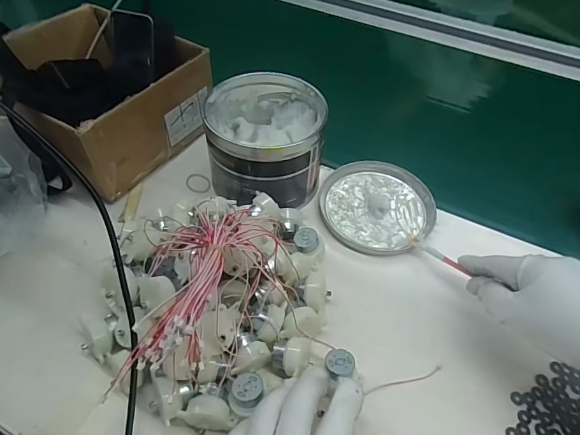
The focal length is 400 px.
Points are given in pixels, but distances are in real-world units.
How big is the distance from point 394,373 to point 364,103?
1539 mm

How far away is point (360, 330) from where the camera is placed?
1.202 feet

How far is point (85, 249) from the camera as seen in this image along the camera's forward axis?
16.12 inches

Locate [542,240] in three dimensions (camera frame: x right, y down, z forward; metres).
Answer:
(0.913, 0.084, 1.428)

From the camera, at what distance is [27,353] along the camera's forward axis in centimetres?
34.5

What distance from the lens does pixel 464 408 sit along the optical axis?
0.328 meters

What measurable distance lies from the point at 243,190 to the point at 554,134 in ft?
4.399

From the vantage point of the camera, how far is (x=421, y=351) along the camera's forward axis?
35.7 centimetres

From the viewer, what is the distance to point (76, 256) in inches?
15.86

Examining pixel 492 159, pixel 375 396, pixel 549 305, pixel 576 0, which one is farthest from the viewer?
pixel 492 159

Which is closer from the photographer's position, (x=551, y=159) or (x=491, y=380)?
(x=491, y=380)

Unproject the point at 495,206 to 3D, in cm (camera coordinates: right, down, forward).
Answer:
(81.2, -4.4, 156.2)

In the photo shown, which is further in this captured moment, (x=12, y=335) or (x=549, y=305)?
(x=12, y=335)

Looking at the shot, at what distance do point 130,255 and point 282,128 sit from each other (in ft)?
0.750

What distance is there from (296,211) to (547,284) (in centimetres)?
23.2

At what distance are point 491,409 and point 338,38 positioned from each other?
5.208ft

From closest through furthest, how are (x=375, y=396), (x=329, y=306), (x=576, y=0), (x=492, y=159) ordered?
(x=375, y=396)
(x=329, y=306)
(x=576, y=0)
(x=492, y=159)

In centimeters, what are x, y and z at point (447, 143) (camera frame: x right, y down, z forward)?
(64.9, -30.3, 162.7)

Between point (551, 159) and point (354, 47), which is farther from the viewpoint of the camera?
point (354, 47)

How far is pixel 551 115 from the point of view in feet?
4.367

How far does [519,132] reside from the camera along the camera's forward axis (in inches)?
56.51

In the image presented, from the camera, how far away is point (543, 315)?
0.942 feet

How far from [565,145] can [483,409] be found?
51.65 inches
